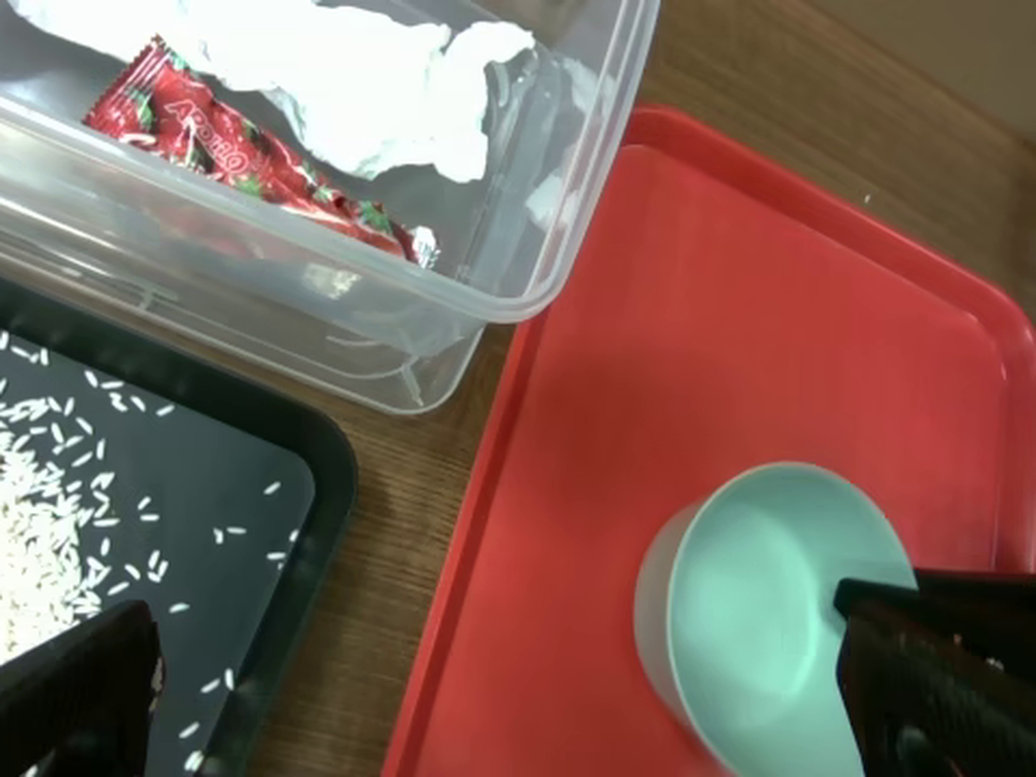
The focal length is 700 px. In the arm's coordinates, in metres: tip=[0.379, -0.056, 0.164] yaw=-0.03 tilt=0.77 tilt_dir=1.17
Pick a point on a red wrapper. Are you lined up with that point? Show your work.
Red wrapper: at (225, 147)
Spot straight below the gripper: (344, 593)
Gap right in the picture ≈ -0.058 m
Gap up in the picture ≈ 0.161 m
Picture right, in the arm's axes = (cos(yaw), sin(yaw)) = (cos(-0.03), sin(-0.03)) = (1.000, -0.030)
Picture up, in the arm's axes = (-sin(yaw), cos(yaw)) = (0.030, 1.000)
Move = gap right * picture right + gap up * picture up = -0.058 * (1.000, -0.030) + 0.161 * (0.030, 1.000) = (-0.053, 0.163) m
New position = tip + move = (0.379, -0.056) + (-0.053, 0.163) = (0.326, 0.107) m
Distance to move = sqrt((-0.053)^2 + 0.163^2) = 0.171 m
Lined up (within 0.02 m)? 0.171 >= 0.02, so no
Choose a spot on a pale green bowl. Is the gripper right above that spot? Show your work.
Pale green bowl: at (762, 605)
Spot straight below the gripper: (344, 593)
Gap right in the picture ≈ 0.177 m
Gap up in the picture ≈ -0.006 m
Picture right, in the arm's axes = (cos(yaw), sin(yaw)) = (cos(-0.03), sin(-0.03)) = (1.000, -0.030)
Picture up, in the arm's axes = (-sin(yaw), cos(yaw)) = (0.030, 1.000)
Move = gap right * picture right + gap up * picture up = 0.177 * (1.000, -0.030) + (-0.006) * (0.030, 1.000) = (0.177, -0.011) m
New position = tip + move = (0.379, -0.056) + (0.177, -0.011) = (0.556, -0.067) m
Distance to move = sqrt(0.177^2 + (-0.011)^2) = 0.177 m
Lined up (within 0.02 m)? 0.177 >= 0.02, so no
